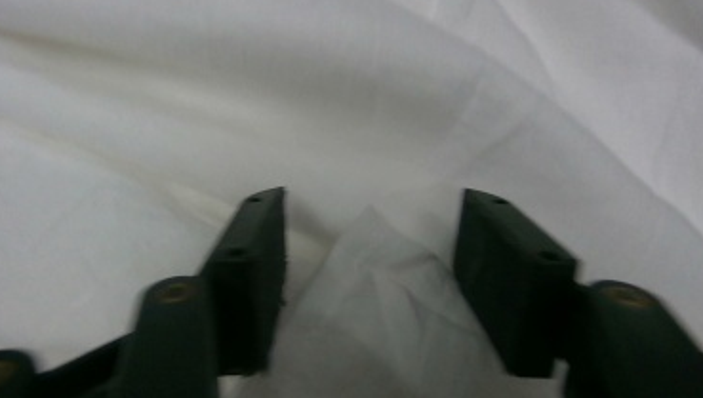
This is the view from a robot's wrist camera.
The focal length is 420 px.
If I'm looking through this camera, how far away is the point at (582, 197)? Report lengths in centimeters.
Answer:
15.5 centimeters
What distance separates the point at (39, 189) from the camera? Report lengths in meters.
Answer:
0.142 meters
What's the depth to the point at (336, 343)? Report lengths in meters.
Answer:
0.131 meters
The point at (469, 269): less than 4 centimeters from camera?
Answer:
no
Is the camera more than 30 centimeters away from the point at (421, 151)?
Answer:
no
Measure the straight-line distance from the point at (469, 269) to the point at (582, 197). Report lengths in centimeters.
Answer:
7.5 centimeters
